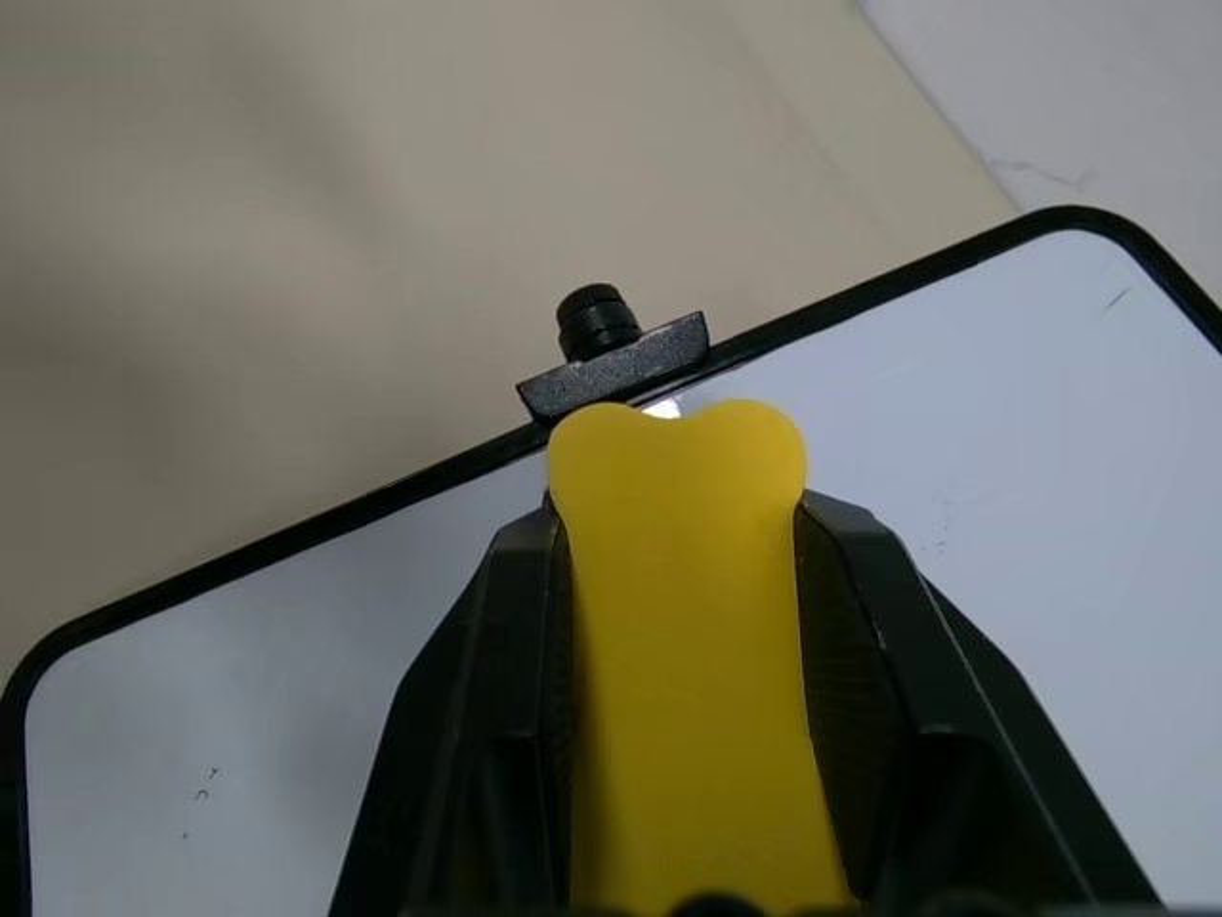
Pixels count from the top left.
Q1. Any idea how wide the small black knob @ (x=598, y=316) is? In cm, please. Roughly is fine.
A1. 1 centimetre

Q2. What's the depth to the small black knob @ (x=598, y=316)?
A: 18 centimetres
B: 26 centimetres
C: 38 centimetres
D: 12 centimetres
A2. D

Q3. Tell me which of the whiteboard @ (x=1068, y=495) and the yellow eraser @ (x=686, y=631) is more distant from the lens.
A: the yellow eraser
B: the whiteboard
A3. B

